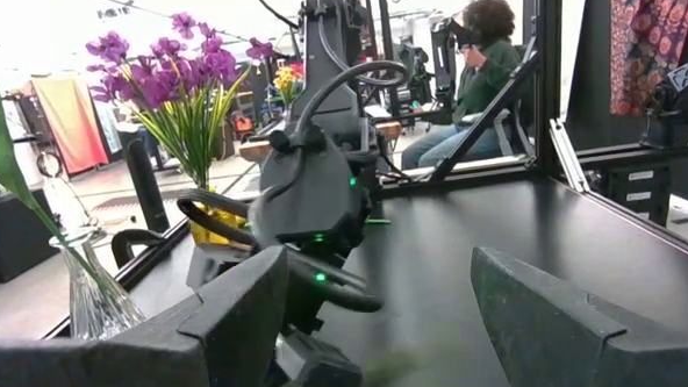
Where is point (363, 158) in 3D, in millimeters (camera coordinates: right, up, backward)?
(15, 27, -293)

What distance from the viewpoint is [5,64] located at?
3.87 meters

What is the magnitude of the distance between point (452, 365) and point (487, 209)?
1.167ft

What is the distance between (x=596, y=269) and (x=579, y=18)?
3235 millimetres

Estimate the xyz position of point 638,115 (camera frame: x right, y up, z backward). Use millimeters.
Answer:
(2000, 529, -2504)

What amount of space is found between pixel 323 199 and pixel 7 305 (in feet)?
10.37

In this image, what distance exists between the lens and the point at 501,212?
1.969 ft

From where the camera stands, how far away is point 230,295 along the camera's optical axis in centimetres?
7.2

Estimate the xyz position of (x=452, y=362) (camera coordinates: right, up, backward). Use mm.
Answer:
(94, -146, -322)

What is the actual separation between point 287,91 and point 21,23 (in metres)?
3.57

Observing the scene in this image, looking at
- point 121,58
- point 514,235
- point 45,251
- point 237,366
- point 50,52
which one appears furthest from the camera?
point 50,52

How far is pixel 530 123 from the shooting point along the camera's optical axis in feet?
2.70

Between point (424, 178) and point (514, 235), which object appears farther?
point (424, 178)

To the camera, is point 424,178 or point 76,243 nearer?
point 76,243

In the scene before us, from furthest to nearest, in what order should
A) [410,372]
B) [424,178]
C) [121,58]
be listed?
[424,178]
[121,58]
[410,372]

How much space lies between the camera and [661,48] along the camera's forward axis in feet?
7.40

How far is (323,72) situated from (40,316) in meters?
2.70

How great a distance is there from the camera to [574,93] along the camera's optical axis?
3.06 metres

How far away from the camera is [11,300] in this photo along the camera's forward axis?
2475 millimetres

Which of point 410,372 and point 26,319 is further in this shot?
point 26,319

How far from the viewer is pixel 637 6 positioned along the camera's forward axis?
2392mm

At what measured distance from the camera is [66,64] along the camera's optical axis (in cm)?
418.3

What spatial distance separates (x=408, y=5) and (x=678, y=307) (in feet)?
14.18
